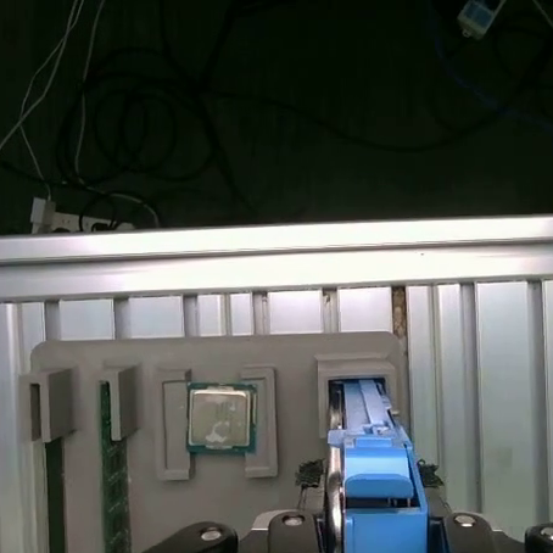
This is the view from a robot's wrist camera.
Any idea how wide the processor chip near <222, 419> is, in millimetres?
The estimated width of the processor chip near <222, 419> is 34 millimetres.

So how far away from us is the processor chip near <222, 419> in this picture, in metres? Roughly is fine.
Relative to the camera, the processor chip near <222, 419> sits at a depth of 0.25 metres.

